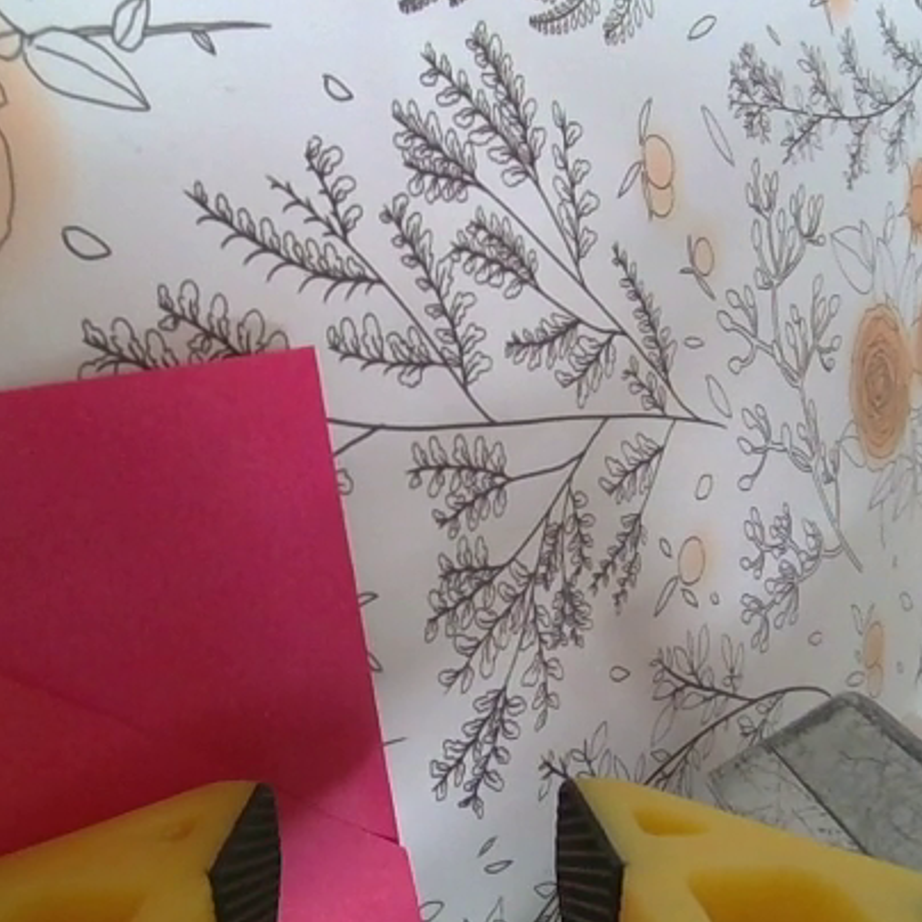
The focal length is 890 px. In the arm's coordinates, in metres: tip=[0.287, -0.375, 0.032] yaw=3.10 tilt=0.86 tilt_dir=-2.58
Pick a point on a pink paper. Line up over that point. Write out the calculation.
Pink paper: at (7, 605)
Going straight down, the gripper lands at: (325, 782)
Offset right in the picture ≈ -0.036 m
Offset up in the picture ≈ 0.025 m
Picture right, in the arm's axes = (cos(yaw), sin(yaw)) = (cos(3.10), sin(3.10)) = (-0.999, 0.042)
Picture up, in the arm's axes = (-sin(yaw), cos(yaw)) = (-0.042, -0.999)
Move = offset right × picture right + offset up × picture up = -0.036 × (-0.999, 0.042) + 0.025 × (-0.042, -0.999) = (0.035, -0.026) m
Goal = tip + move = (0.287, -0.375) + (0.035, -0.026) = (0.322, -0.401) m
Distance to move = √(0.035² + (-0.026)²) = 0.044 m
Already lined up (within 0.02 m)? 0.044 ≥ 0.02, so no
